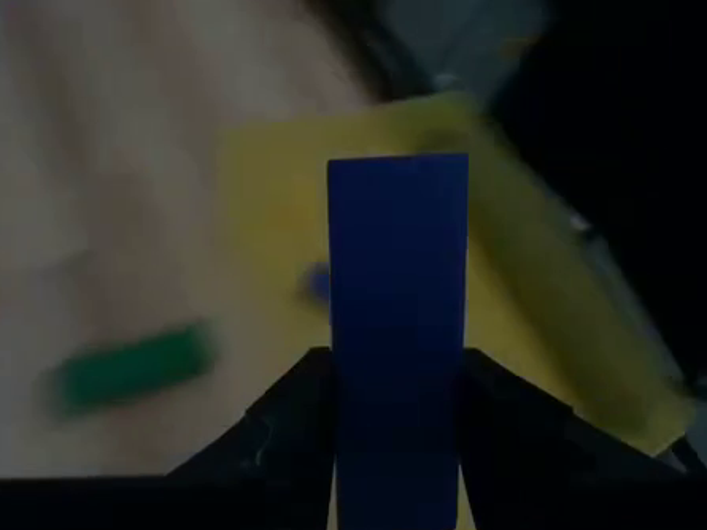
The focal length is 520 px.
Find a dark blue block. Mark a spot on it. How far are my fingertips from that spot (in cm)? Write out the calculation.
Where the fingertips would meet: at (394, 371), depth ≈ 10.9 cm
Dark blue block: at (396, 195), depth ≈ 8.8 cm
Ahead = object depth − fingertip depth = 8.8 − 10.9 = -2.1 cm
Right of the fingertips ≈ -0.2 cm
Down from the fingertips ≈ -3.4 cm
Straight-line distance = √(ahead² + right² + down²) = √((-2.1)² + (-0.2)² + (-3.4)²) = 4.0 cm
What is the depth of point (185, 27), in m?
0.396
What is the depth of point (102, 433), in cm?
24.7
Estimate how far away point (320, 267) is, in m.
0.327
